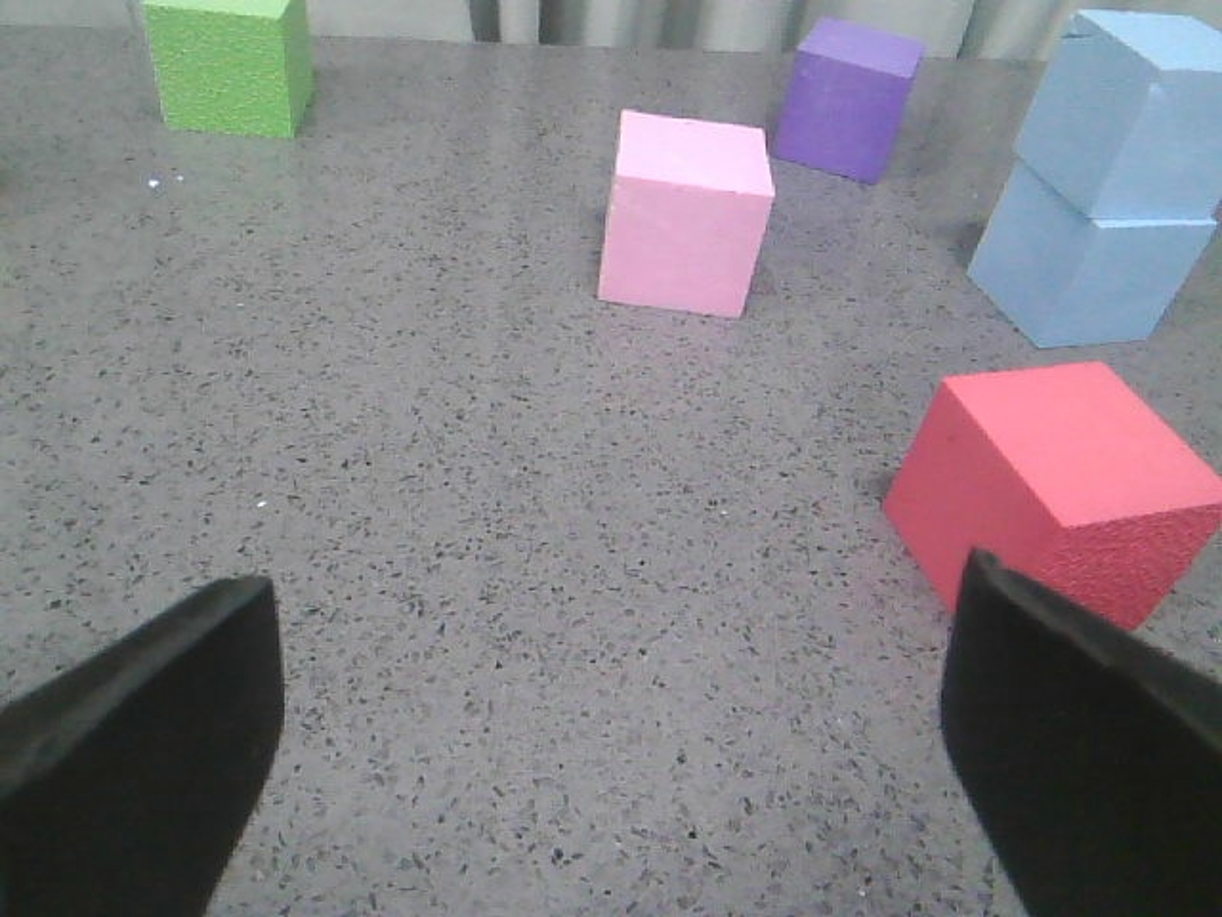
[request] If the lilac cube near (854, 71) were shoved sideways into the light blue block near (1075, 277), which side of the lilac cube near (854, 71) would take the hit, left or right, as the camera sees it? Return JSON.
[reply] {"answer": "right"}
[request] Suppose the pink cube near (694, 191) slid a tiny bit right within the picture. Would its on-screen distance from the light blue block near (1075, 277) grow? Return JSON.
[reply] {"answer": "no"}
[request] To slide the lilac cube near (854, 71) away from the centre of the photo, which side of it should I push, left or right? Return JSON.
[reply] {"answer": "left"}
